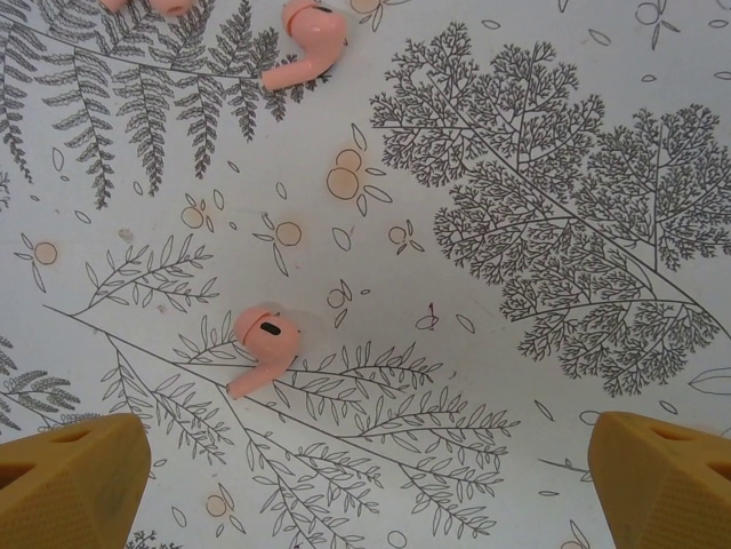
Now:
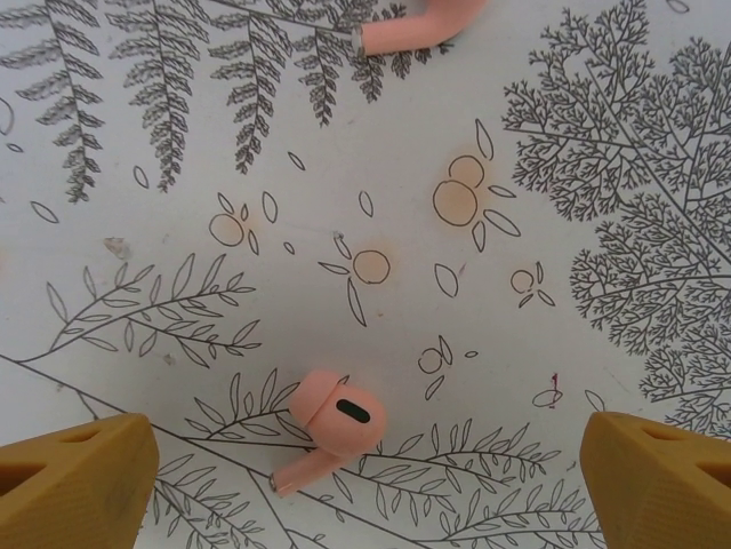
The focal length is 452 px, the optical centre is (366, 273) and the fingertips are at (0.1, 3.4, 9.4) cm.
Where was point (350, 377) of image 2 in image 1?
[280, 314]
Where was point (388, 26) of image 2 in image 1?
[280, 69]
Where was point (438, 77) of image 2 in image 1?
[322, 99]
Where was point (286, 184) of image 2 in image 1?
[228, 183]
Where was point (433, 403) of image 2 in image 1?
[341, 330]
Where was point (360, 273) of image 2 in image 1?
[281, 239]
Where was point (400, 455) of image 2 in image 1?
[320, 370]
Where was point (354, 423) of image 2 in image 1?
[270, 336]
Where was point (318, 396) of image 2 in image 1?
[248, 321]
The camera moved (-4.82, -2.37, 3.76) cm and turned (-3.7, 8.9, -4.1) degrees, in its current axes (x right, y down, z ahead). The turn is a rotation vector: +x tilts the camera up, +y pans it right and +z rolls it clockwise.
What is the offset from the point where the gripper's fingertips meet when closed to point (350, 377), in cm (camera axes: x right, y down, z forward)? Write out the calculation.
In image 1: (280, 314)
Lens distortion: small
Corrected for the turn = (280, 314) rotated by (3.7, -8.9, 4.1) degrees = (203, 277)
Parallax in x = 203 - 350 = -147 px
Pixels from centre = 203 - 366 = -163 px
Depth = (focal length * move right - pixels from centre * move ahead) / parallax = (452 * (-4.82) - (-163) * 3.76) / (-147) = (-2178.64 - (-612.88)) / (-147) = -1565.76 / (-147) = 10.7 cm
Right of the camera = (x - centre x) * depth / focal length = (350 - 366) * 10.7 / 452 = -0.4 cm
Down from the camera = (y - centre y) * depth / focal length = (377 - 273) * 10.7 / 452 = 2.5 cm
Offset = (right, down, depth) - fingertips = (-0.4, 2.5, 10.7) - (0.1, 3.4, 9.4) = (-0.5, -0.9, 1.3) cm
Between the fingers? no
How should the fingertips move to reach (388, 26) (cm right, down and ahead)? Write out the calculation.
In image 1: (280, 69)
Lens distortion: small
Corrected for the turn = (280, 69) rotated by (3.7, -8.9, 4.1) degrees = (218, 15)
Parallax in x = 218 - 388 = -170 px
Pixels from centre = 218 - 366 = -148 px
Depth = (focal length * move right - pixels from centre * move ahead) / parallax = (452 * (-4.82) - (-148) * 3.76) / (-170) = (-2178.64 - (-556.48)) / (-170) = -1622.16 / (-170) = 9.5 cm
Right of the camera = (x - centre x) * depth / focal length = (388 - 366) * 9.5 / 452 = 0.5 cm
Down from the camera = (y - centre y) * depth / focal length = (26 - 273) * 9.5 / 452 = -5.2 cm
Offset = (right, down, depth) - fingertips = (0.5, -5.2, 9.5) - (0.1, 3.4, 9.4) = (0.4, -8.6, 0.1) cm
Between the fingers? no
